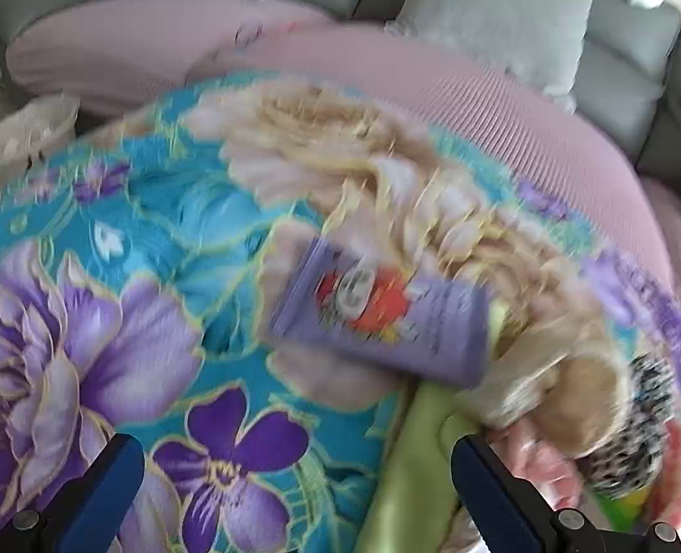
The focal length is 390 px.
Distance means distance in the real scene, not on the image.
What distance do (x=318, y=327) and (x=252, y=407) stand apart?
48mm

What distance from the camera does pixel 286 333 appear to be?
18.4cm

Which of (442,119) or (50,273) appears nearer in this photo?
(50,273)

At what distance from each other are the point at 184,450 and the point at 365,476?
0.259ft

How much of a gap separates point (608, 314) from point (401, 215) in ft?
0.631

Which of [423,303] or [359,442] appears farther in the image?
[423,303]

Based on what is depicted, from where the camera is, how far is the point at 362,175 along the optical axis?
0.281m

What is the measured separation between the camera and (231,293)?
7.66 inches

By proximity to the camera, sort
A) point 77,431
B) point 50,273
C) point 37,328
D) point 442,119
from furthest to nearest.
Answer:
point 442,119 → point 50,273 → point 37,328 → point 77,431

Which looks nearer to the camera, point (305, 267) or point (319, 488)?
point (319, 488)

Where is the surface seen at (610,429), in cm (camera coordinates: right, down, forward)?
(10.9, 5.4, 11.7)

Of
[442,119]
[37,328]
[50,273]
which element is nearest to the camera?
[37,328]

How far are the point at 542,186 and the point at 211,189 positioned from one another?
1.125ft

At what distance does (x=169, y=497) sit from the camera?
12.5 centimetres

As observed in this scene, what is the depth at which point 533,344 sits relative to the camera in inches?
4.80

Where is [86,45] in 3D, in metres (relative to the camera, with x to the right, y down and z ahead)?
(-0.494, -0.508, 0.572)

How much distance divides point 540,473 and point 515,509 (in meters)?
0.077

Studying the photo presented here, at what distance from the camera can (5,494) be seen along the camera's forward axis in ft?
0.322

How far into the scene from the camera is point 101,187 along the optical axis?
221 mm

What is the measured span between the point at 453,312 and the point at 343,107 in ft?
0.842

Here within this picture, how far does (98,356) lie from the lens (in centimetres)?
15.6

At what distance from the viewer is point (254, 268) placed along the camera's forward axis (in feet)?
0.673

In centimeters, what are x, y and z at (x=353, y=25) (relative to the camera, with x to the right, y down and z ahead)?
(4.2, -51.6, 67.7)
